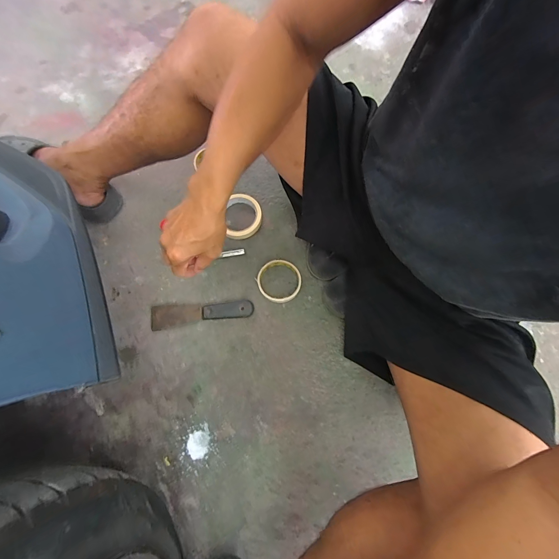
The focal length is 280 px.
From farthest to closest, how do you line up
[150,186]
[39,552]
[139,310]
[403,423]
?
[150,186] > [139,310] > [403,423] > [39,552]

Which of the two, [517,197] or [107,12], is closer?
[517,197]

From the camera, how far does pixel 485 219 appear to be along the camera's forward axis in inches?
9.24

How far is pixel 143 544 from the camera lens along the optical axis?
30.3 cm

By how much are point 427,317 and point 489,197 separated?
0.188 m

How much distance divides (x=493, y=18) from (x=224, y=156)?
252 mm

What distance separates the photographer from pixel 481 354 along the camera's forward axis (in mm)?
332

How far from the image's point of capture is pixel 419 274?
32.6 cm

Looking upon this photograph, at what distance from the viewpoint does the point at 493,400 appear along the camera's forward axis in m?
0.308

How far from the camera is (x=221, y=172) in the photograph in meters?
0.338

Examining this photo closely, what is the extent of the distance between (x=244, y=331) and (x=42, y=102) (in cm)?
77.7

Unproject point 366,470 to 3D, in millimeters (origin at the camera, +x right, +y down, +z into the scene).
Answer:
(145, 319, 470)

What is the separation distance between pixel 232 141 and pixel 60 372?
0.991ft

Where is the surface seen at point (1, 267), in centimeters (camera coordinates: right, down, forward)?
(-25.1, -1.1, 25.4)

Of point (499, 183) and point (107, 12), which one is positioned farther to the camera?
point (107, 12)

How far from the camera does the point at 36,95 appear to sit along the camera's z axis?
2.349 ft

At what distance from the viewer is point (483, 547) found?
0.211 m

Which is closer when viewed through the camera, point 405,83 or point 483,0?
point 483,0

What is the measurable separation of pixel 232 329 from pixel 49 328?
0.301 metres

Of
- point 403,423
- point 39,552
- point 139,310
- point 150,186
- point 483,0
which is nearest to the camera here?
point 483,0

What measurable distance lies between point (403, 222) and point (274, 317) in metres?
0.311

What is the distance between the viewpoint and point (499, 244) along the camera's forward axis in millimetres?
232

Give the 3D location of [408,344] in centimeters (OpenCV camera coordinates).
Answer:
(16.8, 8.4, 36.6)
